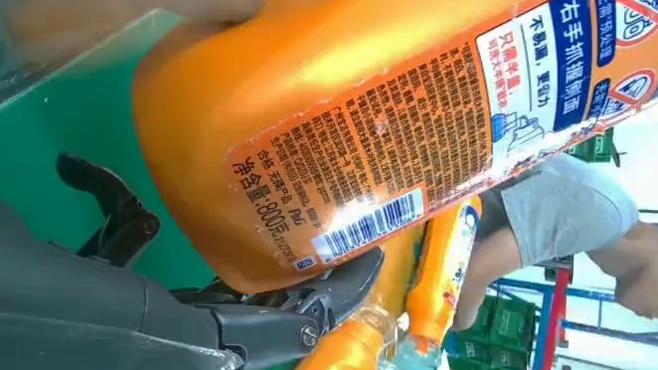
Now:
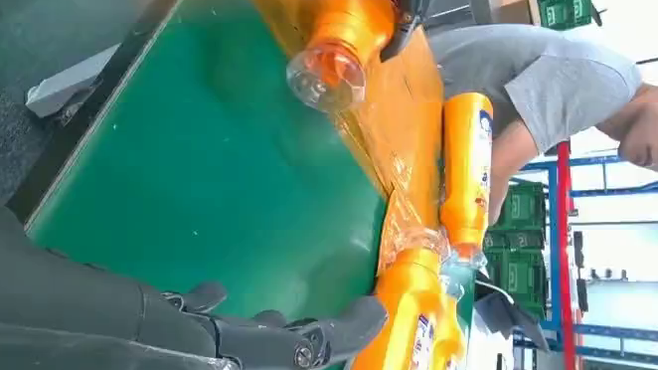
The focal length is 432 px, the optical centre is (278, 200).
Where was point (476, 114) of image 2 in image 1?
[463, 208]
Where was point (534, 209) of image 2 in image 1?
[522, 329]
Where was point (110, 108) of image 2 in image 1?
[47, 81]
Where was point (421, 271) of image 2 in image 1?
[358, 346]
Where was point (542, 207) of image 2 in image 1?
[531, 329]
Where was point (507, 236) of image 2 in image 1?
[490, 350]
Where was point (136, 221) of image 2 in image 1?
[38, 199]
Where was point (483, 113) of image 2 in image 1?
[470, 210]
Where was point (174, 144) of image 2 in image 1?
[109, 137]
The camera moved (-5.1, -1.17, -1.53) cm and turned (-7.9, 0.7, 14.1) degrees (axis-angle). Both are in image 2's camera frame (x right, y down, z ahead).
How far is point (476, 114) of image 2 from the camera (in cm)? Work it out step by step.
Match in image 1: (463, 208)
Lens distortion: small
With the camera's turn undone = (463, 208) rotated by (7.9, -0.7, -14.1) degrees = (448, 104)
Disparity in x = 448 - 476 = -28 px
Pixels from centre = 448 - 278 = 170 px
Depth = (focal length · move right - pixels from centre · move ahead) / disparity = (432 · (-5.1) - 170 · (-1.53)) / (-28) = (-2203.2 - (-260.1)) / (-28) = -1943.1 / (-28) = 69.4 cm
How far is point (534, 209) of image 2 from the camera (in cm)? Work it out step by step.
Match in image 1: (522, 329)
Lens distortion: small
With the camera's turn undone = (522, 329) rotated by (7.9, -0.7, -14.1) degrees = (526, 206)
Disparity in x = 526 - 534 = -8 px, too small to triangulate
Estimated depth ≈ 267.5 cm
